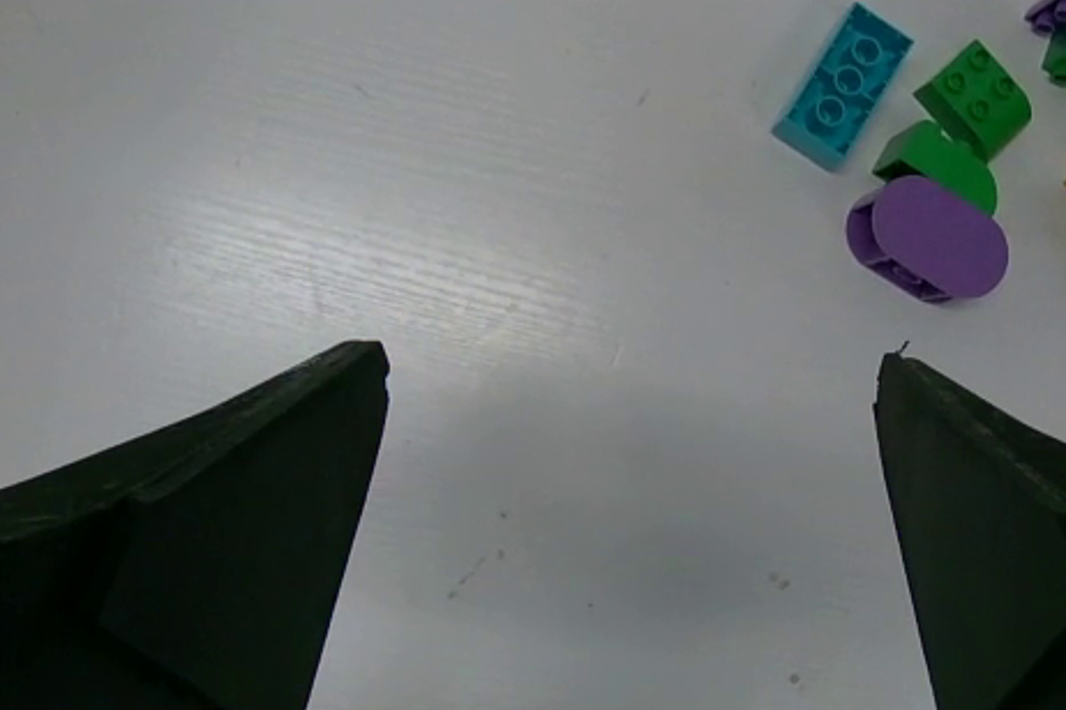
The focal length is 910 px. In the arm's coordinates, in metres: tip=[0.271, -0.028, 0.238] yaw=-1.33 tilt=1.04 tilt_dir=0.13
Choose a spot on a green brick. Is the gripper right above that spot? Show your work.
Green brick: at (972, 97)
Going straight down, the gripper lands at: (548, 391)
Error right in the image ≈ 0.180 m
Error up in the image ≈ 0.128 m
Image right, in the arm's axes = (cos(yaw), sin(yaw)) = (cos(-1.33), sin(-1.33)) = (0.238, -0.971)
Image up, in the arm's axes = (-sin(yaw), cos(yaw)) = (0.971, 0.238)
Move = error right × image right + error up × image up = 0.180 × (0.238, -0.971) + 0.128 × (0.971, 0.238) = (0.167, -0.144) m
Target = tip + move = (0.271, -0.028) + (0.167, -0.144) = (0.438, -0.172) m
Length of the move = √(0.167² + (-0.144)²) = 0.221 m
Lined up (within 0.02 m)? 0.221 ≥ 0.02, so no
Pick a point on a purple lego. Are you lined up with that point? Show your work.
Purple lego: at (935, 247)
Going straight down, the gripper lands at: (548, 391)
Error right in the image ≈ 0.154 m
Error up in the image ≈ 0.059 m
Image right, in the arm's axes = (cos(yaw), sin(yaw)) = (cos(-1.33), sin(-1.33)) = (0.238, -0.971)
Image up, in the arm's axes = (-sin(yaw), cos(yaw)) = (0.971, 0.238)
Move = error right × image right + error up × image up = 0.154 × (0.238, -0.971) + 0.059 × (0.971, 0.238) = (0.094, -0.135) m
Target = tip + move = (0.271, -0.028) + (0.094, -0.135) = (0.365, -0.163) m
Length of the move = √(0.094² + (-0.135)²) = 0.165 m
Lined up (within 0.02 m)? 0.165 ≥ 0.02, so no
